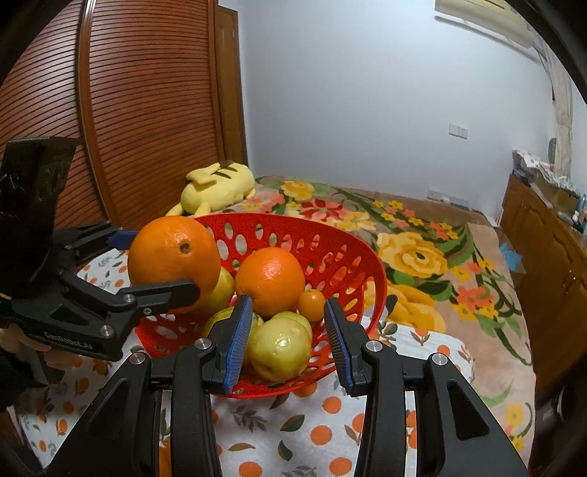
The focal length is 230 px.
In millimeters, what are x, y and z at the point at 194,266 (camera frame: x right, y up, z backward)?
(-61, -15, -139)

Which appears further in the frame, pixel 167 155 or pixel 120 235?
pixel 167 155

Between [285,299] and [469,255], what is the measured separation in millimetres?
915

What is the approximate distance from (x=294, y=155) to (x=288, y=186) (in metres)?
0.938

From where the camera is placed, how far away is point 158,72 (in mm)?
626

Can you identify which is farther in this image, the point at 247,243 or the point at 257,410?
the point at 247,243

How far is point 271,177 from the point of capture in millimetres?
1335

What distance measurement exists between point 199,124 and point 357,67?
131.9 centimetres

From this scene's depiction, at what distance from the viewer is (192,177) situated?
90.7cm

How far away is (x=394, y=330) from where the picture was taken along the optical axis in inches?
9.47

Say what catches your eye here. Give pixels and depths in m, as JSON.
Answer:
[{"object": "slatted wooden door", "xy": [154, 110], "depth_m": 0.699}, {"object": "yellow plush toy", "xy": [220, 185], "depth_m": 0.959}, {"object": "flowered blanket", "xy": [422, 239], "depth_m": 0.850}, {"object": "small tangerine", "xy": [312, 305], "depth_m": 0.230}, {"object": "smooth yellow-green fruit", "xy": [281, 349], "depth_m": 0.149}]

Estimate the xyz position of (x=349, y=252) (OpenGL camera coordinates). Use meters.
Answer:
(0.068, -0.010, -0.243)

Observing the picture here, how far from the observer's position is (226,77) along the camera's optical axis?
1.546 meters

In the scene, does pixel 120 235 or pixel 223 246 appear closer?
pixel 120 235

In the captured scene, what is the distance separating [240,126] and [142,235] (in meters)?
2.170

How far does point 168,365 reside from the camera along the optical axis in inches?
2.68

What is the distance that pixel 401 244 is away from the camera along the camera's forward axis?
82.9 cm

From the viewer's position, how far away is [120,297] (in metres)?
0.097
